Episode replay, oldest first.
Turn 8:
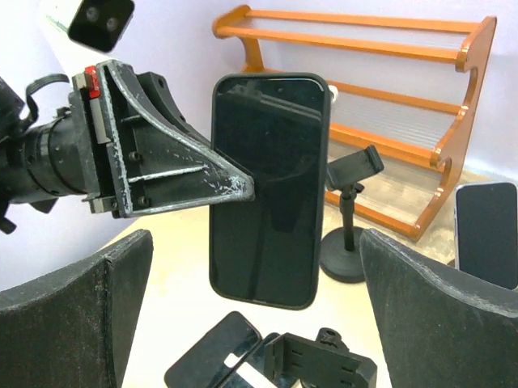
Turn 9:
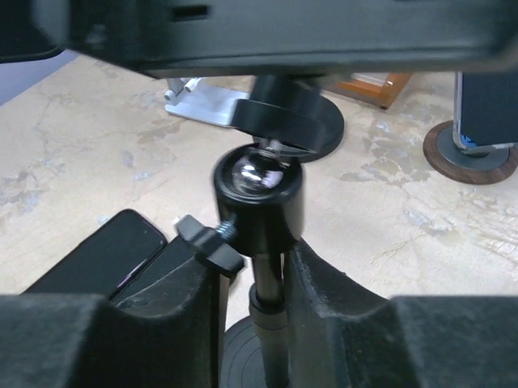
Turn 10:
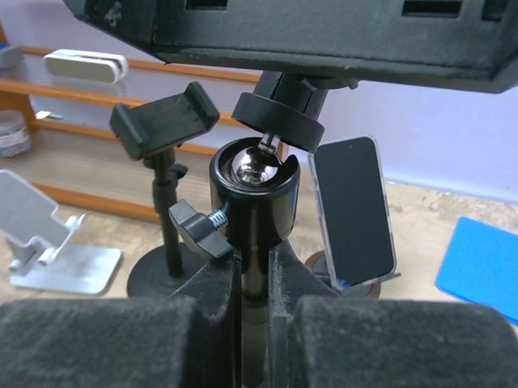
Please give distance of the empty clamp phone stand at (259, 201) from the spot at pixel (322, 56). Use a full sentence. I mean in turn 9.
The real-world distance between the empty clamp phone stand at (259, 201) and the spot at pixel (322, 56) is approximately 4.1 centimetres.
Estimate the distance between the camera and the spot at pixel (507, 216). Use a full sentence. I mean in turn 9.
The spot at pixel (507, 216) lies at roughly 32.8 centimetres from the camera.
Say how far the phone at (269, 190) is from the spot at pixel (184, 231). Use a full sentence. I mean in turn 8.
From the phone at (269, 190) to the spot at pixel (184, 231) it is 55.3 centimetres.
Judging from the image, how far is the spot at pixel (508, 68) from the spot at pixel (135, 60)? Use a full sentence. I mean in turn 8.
The distance of the spot at pixel (508, 68) from the spot at pixel (135, 60) is about 64.0 centimetres.
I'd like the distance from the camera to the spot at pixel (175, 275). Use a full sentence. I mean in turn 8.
The spot at pixel (175, 275) is at a depth of 66.9 centimetres.
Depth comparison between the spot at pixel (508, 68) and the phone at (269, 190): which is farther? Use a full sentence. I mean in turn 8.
As for the spot at pixel (508, 68) and the phone at (269, 190), the farther away is the spot at pixel (508, 68).
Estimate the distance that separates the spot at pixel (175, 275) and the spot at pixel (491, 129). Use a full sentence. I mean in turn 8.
The spot at pixel (175, 275) and the spot at pixel (491, 129) sit about 63.8 centimetres from each other.
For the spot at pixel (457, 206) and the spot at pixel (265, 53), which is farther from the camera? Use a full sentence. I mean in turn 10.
Of the spot at pixel (457, 206) and the spot at pixel (265, 53), the one with the larger depth is the spot at pixel (457, 206).
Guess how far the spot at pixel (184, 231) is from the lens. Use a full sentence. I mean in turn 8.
The spot at pixel (184, 231) is at a depth of 74.3 centimetres.
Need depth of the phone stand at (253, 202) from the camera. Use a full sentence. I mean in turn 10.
From where the picture was taken, the phone stand at (253, 202) is about 10.0 centimetres away.
